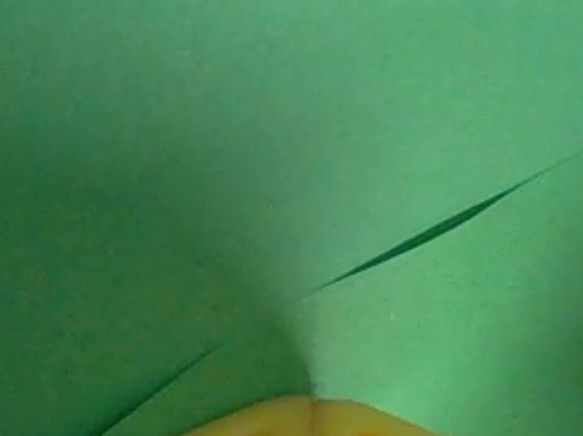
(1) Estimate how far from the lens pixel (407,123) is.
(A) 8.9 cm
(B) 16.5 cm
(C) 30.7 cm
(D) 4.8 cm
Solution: A
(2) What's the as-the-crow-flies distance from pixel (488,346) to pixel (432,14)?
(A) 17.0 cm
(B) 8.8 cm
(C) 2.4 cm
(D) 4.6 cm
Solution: D
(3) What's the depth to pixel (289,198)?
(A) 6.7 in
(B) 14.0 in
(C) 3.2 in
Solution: C
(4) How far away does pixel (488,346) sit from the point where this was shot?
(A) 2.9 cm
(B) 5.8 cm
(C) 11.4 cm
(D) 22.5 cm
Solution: C
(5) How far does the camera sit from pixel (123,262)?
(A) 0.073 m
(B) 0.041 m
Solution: A
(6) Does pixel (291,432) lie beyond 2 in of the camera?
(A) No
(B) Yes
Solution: B
